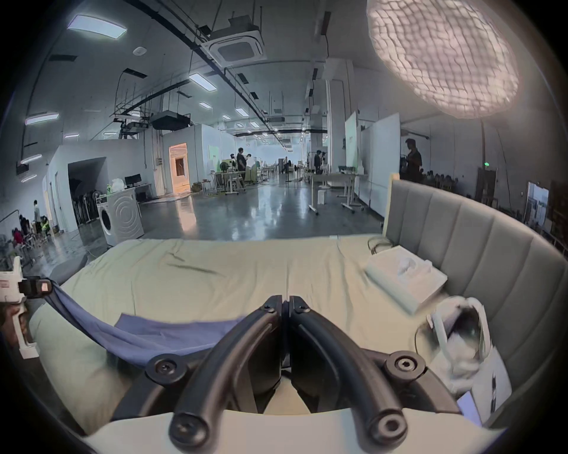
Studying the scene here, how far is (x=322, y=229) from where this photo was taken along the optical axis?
94.89 inches

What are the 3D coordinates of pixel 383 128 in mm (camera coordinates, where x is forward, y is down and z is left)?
(2269, -1710, -1728)

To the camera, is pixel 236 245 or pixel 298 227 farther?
pixel 298 227

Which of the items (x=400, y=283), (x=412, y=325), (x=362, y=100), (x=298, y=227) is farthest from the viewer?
(x=362, y=100)

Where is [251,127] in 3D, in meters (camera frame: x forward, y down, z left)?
(6.581, -4.417, 1.428)

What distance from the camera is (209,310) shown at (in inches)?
18.18

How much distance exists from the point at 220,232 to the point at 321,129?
242.60 inches

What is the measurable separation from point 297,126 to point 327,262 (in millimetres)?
7536

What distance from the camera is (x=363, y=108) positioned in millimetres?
4863

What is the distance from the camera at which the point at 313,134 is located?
247.98 inches

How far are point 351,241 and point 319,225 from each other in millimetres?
1667

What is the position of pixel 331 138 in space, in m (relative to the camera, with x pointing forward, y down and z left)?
(5.153, -3.057, -1.635)

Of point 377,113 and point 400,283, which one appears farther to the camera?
point 377,113

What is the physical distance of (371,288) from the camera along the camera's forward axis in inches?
20.75

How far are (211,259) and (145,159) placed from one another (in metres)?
7.89

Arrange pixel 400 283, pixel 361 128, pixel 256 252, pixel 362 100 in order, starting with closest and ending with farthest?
pixel 400 283
pixel 256 252
pixel 361 128
pixel 362 100

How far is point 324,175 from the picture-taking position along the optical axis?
285.9cm

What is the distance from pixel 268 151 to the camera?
6638 millimetres

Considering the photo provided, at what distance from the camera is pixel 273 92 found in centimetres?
589.4

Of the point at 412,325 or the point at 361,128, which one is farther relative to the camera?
the point at 361,128

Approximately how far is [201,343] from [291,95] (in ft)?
27.60

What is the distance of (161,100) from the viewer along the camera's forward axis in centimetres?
449.1

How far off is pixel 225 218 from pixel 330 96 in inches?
212.32
